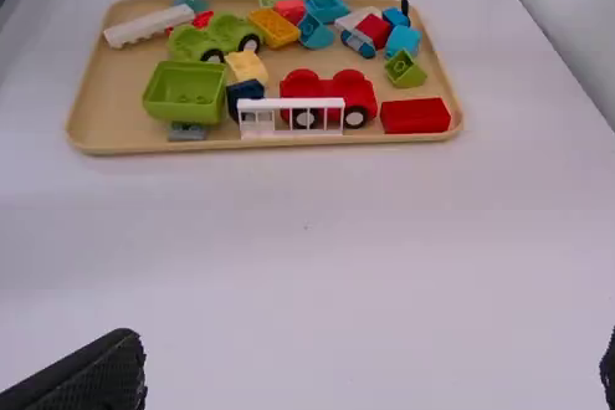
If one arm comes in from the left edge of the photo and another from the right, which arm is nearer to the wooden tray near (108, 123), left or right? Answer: left
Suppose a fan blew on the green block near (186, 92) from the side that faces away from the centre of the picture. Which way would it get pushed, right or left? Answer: right
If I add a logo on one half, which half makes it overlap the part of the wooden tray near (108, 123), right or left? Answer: left
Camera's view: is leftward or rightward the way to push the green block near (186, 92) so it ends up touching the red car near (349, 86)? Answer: rightward
